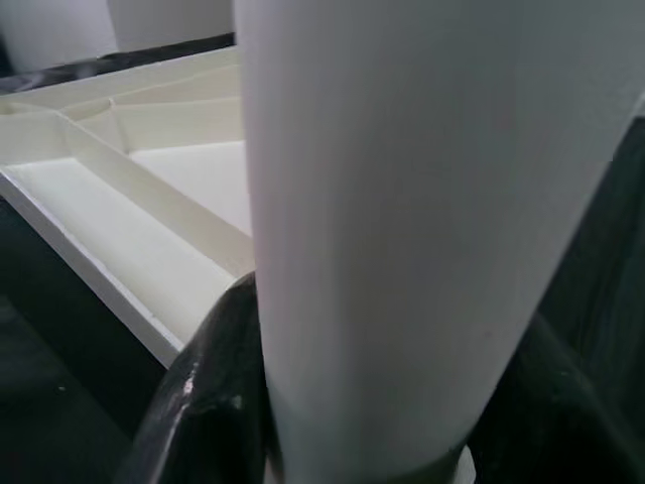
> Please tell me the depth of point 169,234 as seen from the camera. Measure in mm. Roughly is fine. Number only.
187
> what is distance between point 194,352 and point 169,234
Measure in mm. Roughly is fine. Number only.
138
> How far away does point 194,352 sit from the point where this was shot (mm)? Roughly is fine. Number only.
61
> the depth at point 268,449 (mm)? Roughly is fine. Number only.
64
